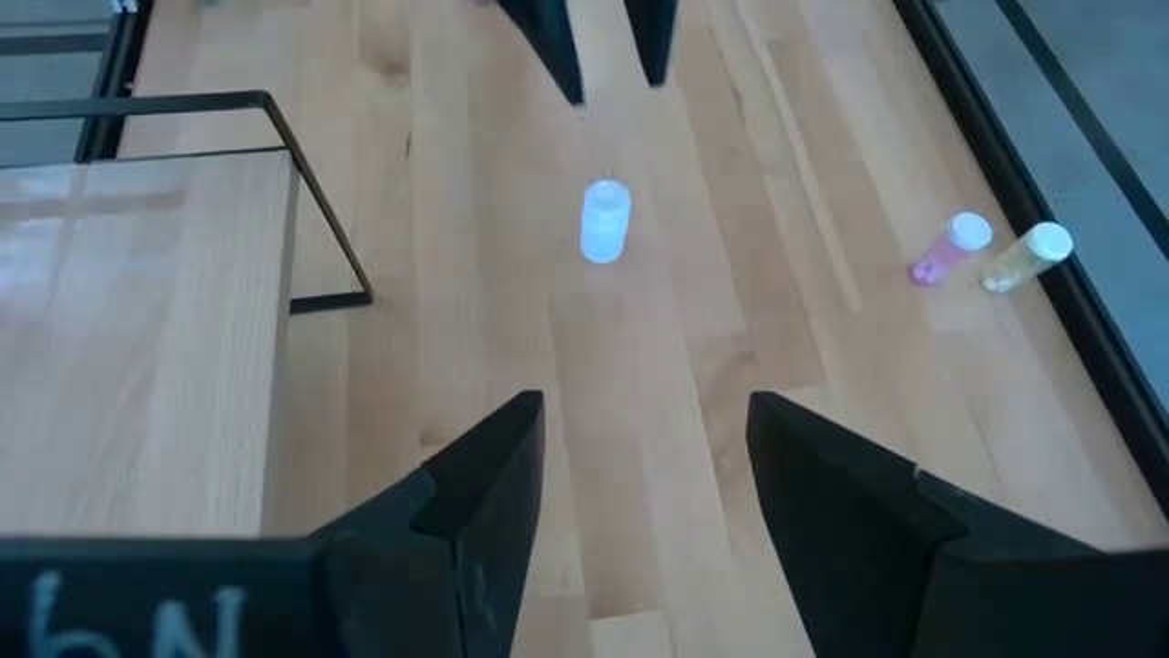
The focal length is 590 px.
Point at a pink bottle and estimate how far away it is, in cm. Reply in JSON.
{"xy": [968, 236], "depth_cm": 39.8}
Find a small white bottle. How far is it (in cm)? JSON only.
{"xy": [607, 209], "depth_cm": 39.6}
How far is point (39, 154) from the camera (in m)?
0.46
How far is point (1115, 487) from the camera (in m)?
0.39
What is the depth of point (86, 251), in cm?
26.6
